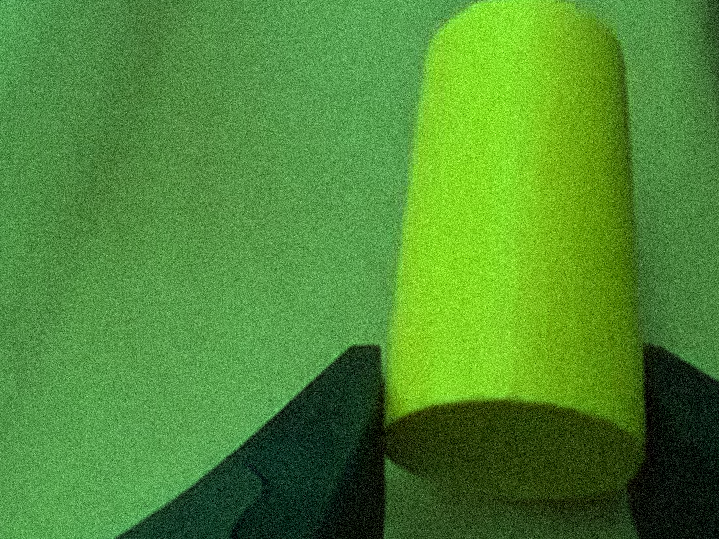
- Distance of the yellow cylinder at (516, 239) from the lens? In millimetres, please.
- roughly 88 mm
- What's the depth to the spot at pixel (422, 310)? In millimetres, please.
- roughly 88 mm
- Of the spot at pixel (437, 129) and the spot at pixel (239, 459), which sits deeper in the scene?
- the spot at pixel (437, 129)
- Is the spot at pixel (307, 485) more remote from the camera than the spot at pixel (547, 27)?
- no
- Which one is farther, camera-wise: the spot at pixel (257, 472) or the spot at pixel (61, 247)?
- the spot at pixel (61, 247)
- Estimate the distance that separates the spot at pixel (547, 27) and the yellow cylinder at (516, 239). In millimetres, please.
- roughly 34 mm
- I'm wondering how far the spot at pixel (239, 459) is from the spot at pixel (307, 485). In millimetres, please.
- roughly 8 mm
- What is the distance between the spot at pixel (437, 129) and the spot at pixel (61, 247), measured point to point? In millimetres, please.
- roughly 74 mm
